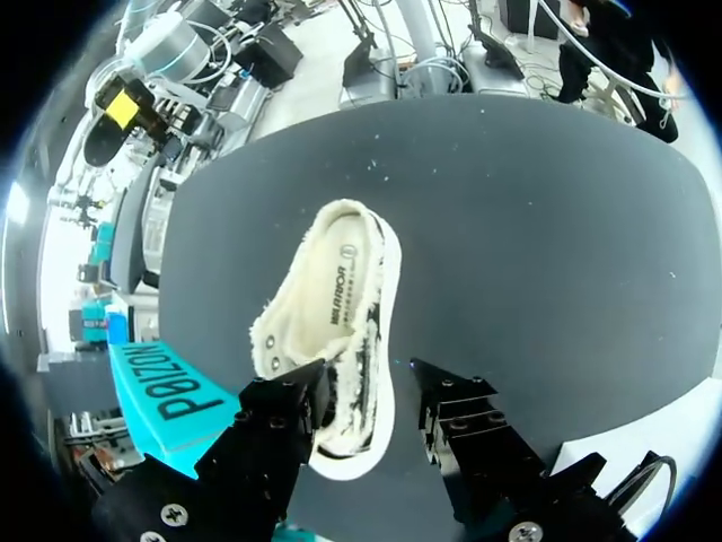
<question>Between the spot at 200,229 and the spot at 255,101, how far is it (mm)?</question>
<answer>Best guess: 1806mm.</answer>
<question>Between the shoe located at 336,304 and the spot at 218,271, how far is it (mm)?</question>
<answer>Best guess: 237mm.</answer>
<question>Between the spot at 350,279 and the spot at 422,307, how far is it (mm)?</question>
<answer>Best guess: 67mm.</answer>
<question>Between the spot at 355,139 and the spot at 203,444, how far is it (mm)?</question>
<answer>Best guess: 389mm.</answer>
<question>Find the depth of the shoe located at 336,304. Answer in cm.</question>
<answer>19.6cm, roughly.</answer>
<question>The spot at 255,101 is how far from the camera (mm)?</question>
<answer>1355mm from the camera.</answer>
